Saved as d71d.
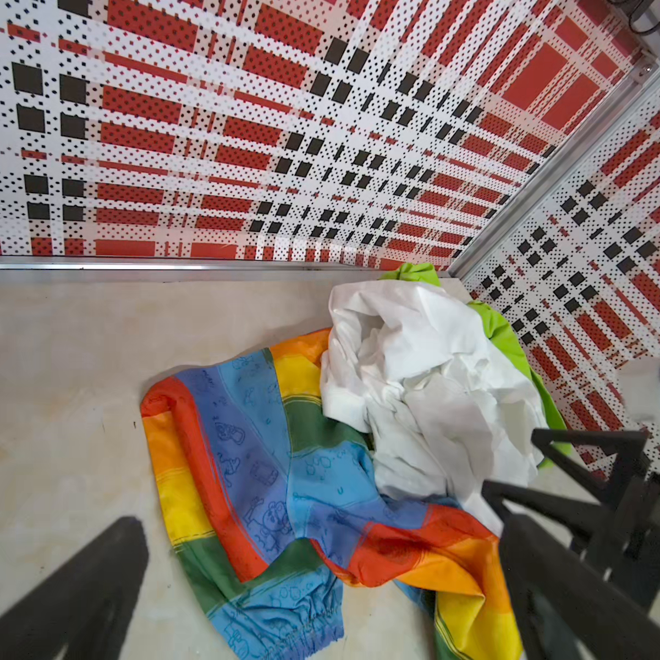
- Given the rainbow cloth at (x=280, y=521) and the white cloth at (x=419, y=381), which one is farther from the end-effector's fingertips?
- the white cloth
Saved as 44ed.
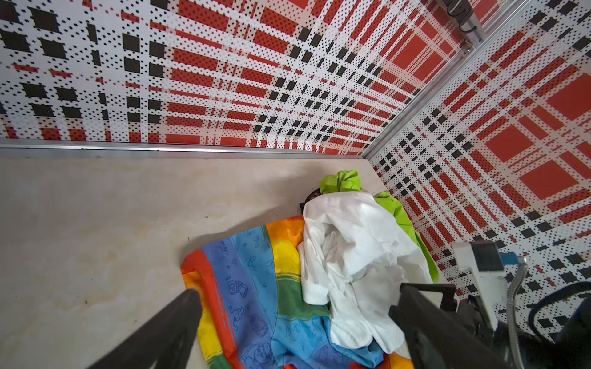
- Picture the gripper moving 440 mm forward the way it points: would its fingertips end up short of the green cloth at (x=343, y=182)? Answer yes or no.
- no
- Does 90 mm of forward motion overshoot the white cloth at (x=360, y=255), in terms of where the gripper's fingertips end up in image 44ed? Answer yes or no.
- no
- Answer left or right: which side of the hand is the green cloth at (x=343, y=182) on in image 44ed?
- right
